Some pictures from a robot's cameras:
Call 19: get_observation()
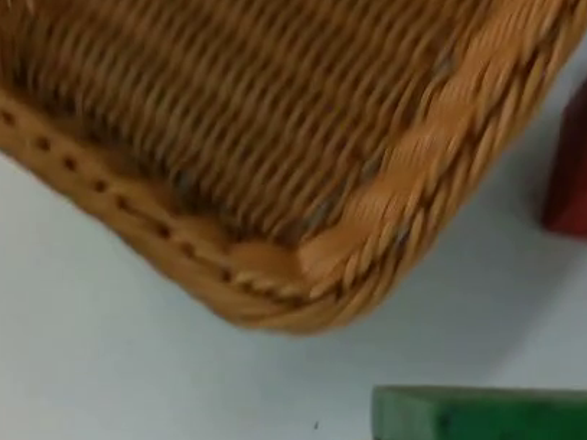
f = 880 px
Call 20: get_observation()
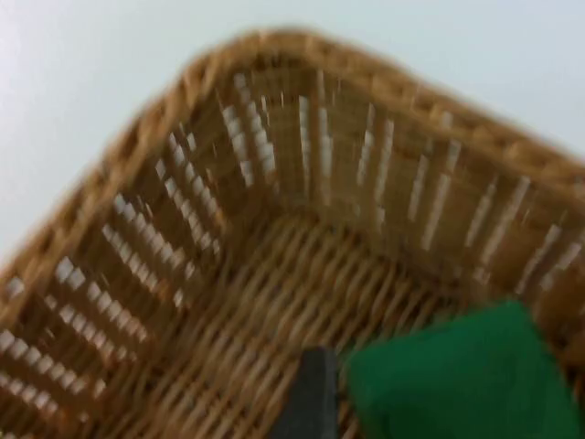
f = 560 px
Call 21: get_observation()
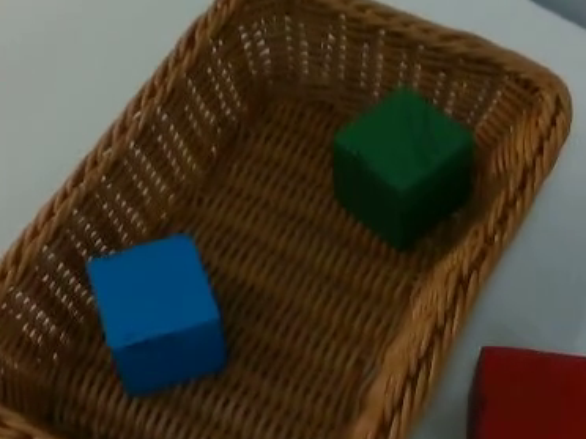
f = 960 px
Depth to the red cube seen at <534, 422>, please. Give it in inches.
15.5 inches.
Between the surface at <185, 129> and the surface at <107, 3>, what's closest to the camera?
The surface at <185, 129>.
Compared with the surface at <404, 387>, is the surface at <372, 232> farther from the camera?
Yep.
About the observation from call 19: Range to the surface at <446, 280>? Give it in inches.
12.4 inches.
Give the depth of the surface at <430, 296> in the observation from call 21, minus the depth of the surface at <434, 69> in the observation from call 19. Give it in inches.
4.4 inches.
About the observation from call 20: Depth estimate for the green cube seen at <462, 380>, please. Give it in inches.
5.5 inches.
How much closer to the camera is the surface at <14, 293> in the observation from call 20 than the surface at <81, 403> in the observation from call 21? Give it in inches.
11.3 inches.
